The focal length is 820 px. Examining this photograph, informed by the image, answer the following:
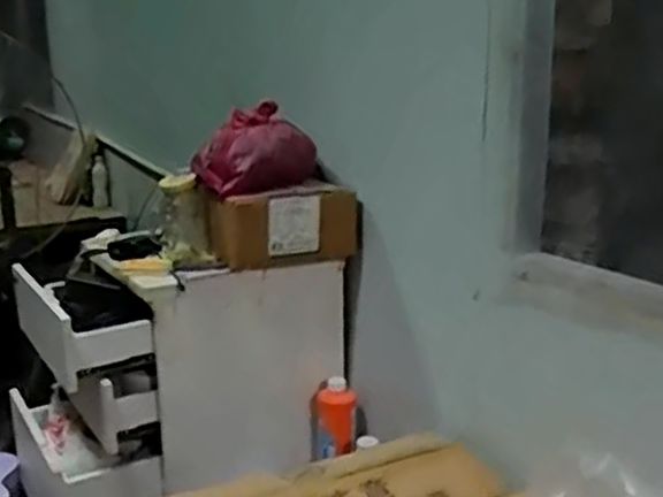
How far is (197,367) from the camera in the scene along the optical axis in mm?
1446

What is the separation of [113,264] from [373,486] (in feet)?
2.05

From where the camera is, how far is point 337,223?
1445 millimetres

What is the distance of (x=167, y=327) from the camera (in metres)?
1.38

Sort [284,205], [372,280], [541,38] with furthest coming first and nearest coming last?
1. [372,280]
2. [284,205]
3. [541,38]

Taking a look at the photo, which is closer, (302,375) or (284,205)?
(284,205)

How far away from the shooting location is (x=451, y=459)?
123.0 centimetres

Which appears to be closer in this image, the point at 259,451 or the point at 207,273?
the point at 207,273

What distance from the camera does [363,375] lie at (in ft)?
5.22

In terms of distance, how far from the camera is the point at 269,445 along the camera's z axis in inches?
61.38

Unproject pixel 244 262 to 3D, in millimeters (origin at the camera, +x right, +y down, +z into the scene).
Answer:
(-148, 25, 1402)

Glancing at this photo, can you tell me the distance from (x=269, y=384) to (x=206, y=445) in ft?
0.53

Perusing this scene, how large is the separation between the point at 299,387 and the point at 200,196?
407 millimetres

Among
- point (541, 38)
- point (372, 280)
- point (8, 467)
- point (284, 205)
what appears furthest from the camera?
point (8, 467)

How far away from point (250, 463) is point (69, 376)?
1.327ft

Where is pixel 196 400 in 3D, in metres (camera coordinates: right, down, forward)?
(-0.242, 0.273, 1.471)

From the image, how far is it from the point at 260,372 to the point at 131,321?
254mm

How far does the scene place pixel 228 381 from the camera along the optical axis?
148.3cm

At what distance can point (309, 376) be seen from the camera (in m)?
1.54

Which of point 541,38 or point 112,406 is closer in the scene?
point 541,38

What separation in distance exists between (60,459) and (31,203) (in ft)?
4.12

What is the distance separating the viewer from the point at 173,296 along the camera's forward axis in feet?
4.50

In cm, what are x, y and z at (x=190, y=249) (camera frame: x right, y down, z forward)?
(-25.1, 0.1, 145.8)
